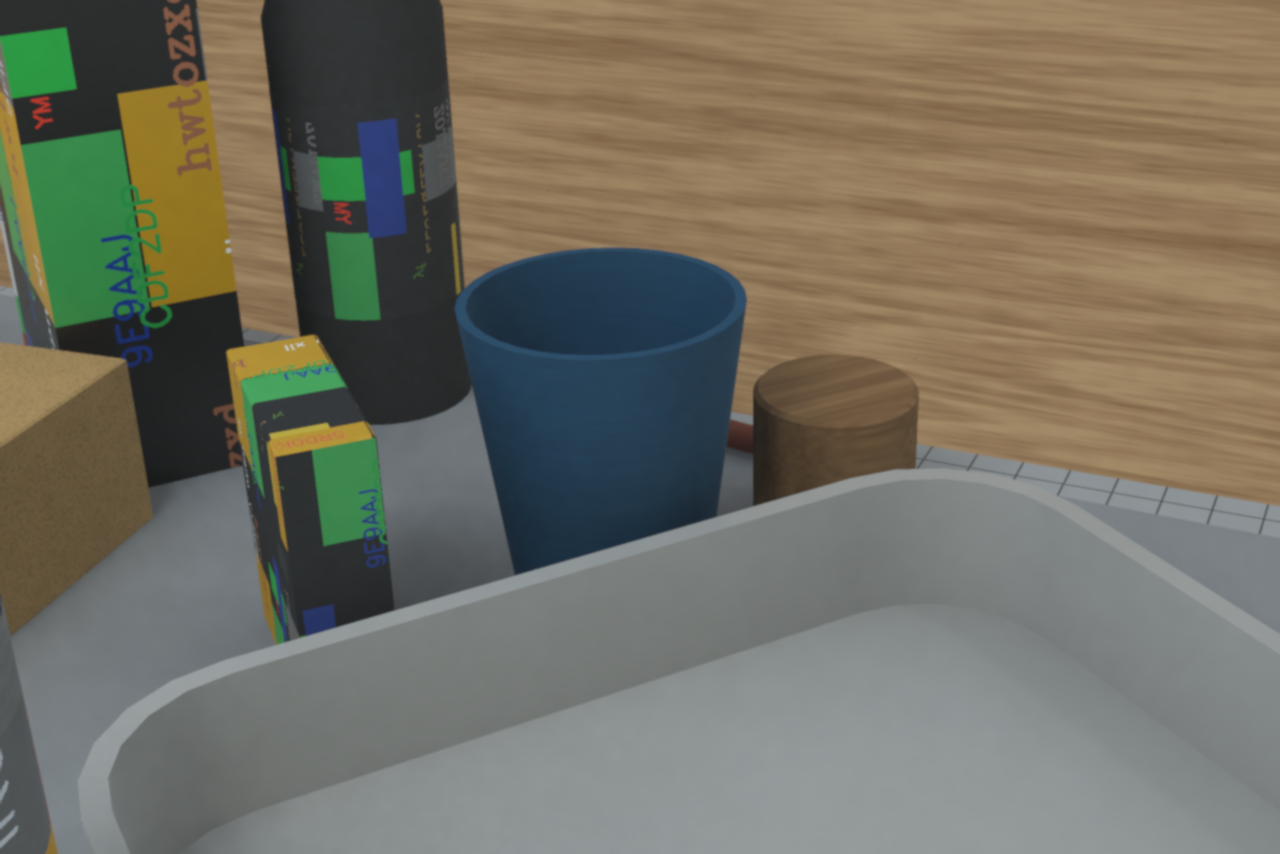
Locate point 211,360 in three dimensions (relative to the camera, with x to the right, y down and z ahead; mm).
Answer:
(-139, -22, 585)

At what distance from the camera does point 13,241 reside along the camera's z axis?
615 mm

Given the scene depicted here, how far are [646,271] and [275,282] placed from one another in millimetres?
685

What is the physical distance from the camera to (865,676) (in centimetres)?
48.0

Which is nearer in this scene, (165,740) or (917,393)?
(165,740)

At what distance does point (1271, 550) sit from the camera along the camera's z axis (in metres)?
0.54

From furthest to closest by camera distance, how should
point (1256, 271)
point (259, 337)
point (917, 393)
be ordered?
point (1256, 271) → point (259, 337) → point (917, 393)

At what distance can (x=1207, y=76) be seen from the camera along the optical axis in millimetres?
863

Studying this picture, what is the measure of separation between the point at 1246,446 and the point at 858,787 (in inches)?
22.27

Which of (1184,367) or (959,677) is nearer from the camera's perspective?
(959,677)

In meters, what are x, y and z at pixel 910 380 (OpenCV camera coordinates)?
(0.081, -0.014, 0.536)

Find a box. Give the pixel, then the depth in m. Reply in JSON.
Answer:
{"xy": [309, 489], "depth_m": 0.433}

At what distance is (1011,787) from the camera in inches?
17.17

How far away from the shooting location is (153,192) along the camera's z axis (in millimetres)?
555

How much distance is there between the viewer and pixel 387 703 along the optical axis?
0.44m

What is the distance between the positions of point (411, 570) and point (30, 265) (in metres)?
0.17

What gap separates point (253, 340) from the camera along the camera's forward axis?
702mm

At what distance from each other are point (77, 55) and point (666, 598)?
23.8 cm
